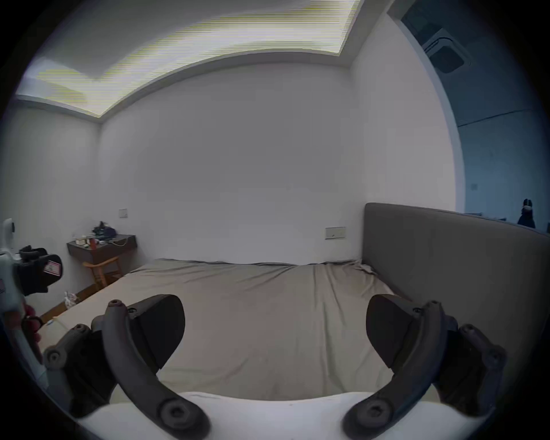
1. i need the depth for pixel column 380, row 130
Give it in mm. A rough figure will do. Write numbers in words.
eight hundred ninety-one millimetres
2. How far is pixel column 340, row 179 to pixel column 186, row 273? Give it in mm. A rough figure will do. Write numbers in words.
one thousand four hundred twenty-two millimetres
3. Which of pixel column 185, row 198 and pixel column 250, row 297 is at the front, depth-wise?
pixel column 250, row 297
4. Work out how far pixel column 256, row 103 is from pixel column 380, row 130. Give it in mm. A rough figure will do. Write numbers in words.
nine hundred ninety-nine millimetres
